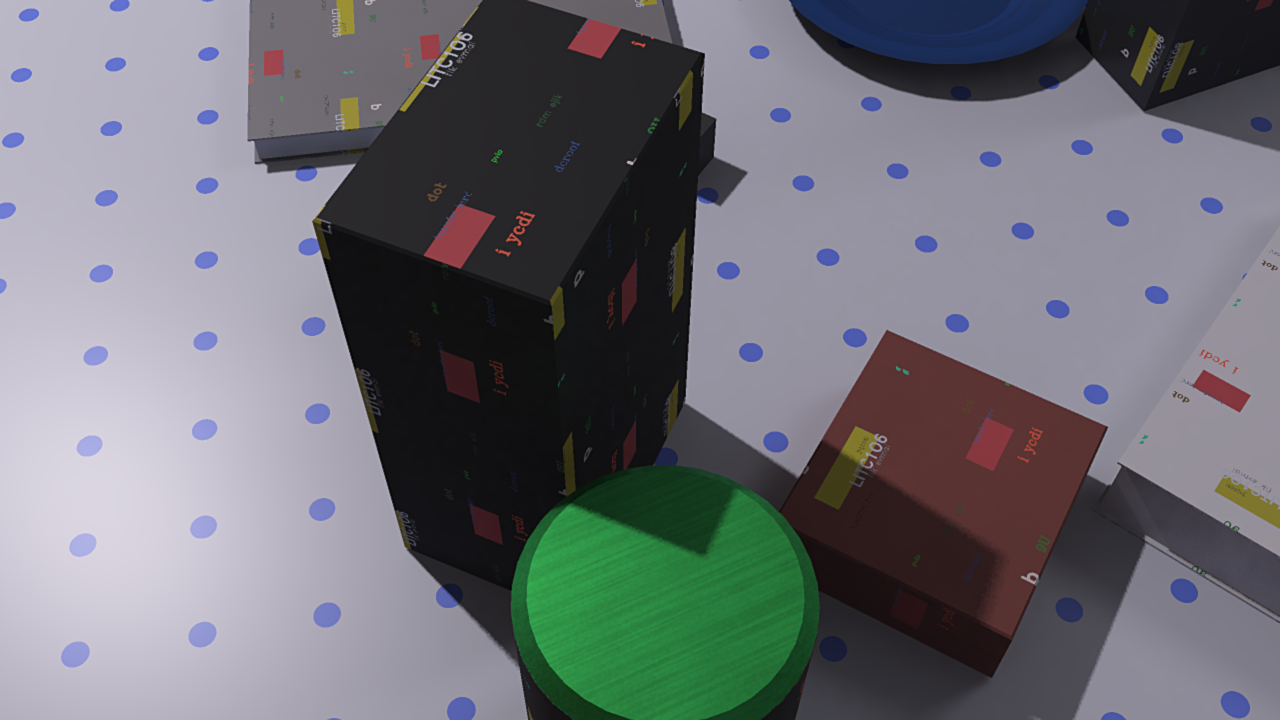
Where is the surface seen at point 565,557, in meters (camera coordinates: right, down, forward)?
(-0.018, 0.048, 0.330)

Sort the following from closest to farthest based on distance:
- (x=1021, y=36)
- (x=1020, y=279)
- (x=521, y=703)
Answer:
(x=521, y=703) → (x=1020, y=279) → (x=1021, y=36)

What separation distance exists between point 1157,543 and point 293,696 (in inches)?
11.20

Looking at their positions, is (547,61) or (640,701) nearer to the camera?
(640,701)

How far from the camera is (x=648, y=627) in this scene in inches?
12.58

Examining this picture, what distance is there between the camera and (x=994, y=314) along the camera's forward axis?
0.513 m

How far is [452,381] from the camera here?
0.354 metres

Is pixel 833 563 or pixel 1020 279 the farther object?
pixel 1020 279

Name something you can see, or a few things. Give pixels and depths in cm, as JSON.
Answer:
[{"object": "box", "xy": [520, 273], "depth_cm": 31.2}]

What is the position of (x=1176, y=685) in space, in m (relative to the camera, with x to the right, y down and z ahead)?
(0.168, 0.102, 0.428)

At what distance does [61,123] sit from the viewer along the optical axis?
1.869 feet

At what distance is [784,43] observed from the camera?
1.970 feet

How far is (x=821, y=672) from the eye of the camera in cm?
43.0

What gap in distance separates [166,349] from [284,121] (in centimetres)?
10.9

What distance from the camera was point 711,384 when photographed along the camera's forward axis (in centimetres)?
49.4

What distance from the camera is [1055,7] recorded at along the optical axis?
1.953 ft

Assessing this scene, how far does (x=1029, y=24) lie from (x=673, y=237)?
0.277m

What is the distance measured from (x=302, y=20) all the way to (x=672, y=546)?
35.3cm
